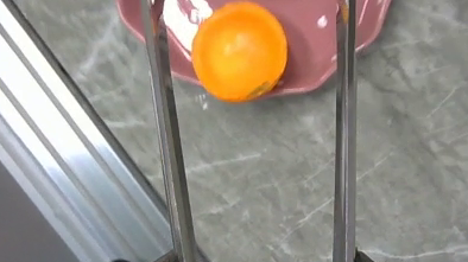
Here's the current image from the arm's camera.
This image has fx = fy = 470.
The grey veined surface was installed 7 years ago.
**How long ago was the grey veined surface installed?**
It was installed 7 years ago.

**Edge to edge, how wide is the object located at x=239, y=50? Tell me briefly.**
Looks like 6.4 cm.

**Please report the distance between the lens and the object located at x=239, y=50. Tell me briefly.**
29.3 cm or so.

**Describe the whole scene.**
A grey surface with pale, marble-like veins fills most of the view, and a glossy pink dish holding a round orange object is at the top. Two thin gripper fingers run down the picture, one on each side of the middle. A silver ridged metal rail crosses the left side at a slant, with a plain grey area beyond it.

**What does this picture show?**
A round orange object sits on a pink dish on a grey marbled surface, with two gripper fingers in front of the camera.

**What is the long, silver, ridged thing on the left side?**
It is a metal rail.

